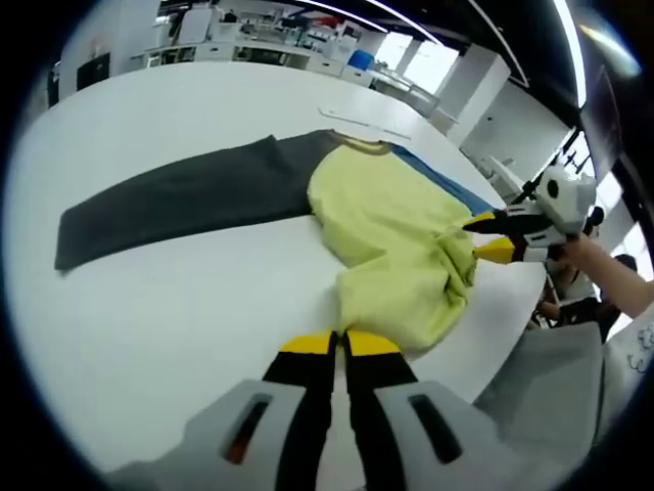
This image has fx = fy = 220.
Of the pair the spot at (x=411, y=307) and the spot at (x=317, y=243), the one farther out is the spot at (x=317, y=243).
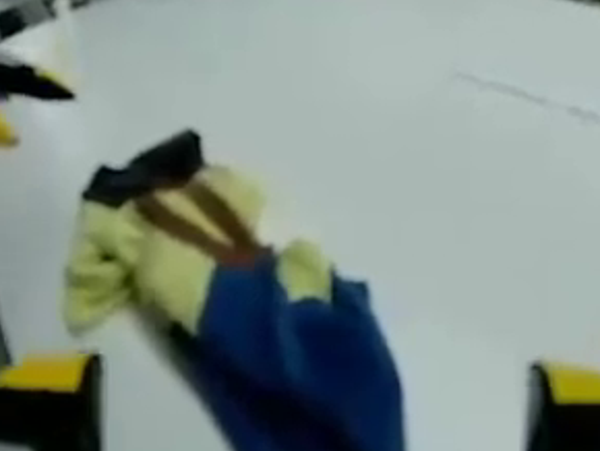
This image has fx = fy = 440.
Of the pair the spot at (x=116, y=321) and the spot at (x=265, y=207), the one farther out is the spot at (x=265, y=207).
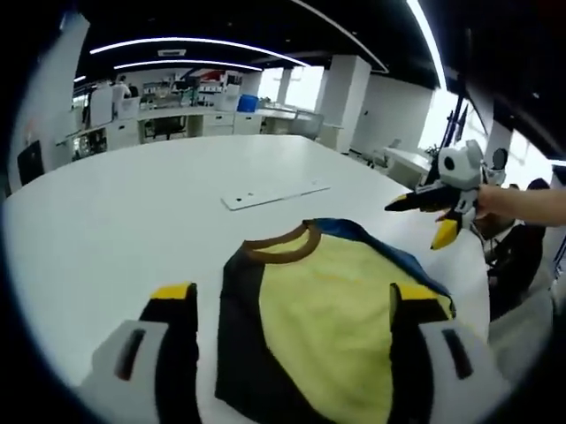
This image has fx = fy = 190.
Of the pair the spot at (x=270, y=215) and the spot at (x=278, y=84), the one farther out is the spot at (x=278, y=84).
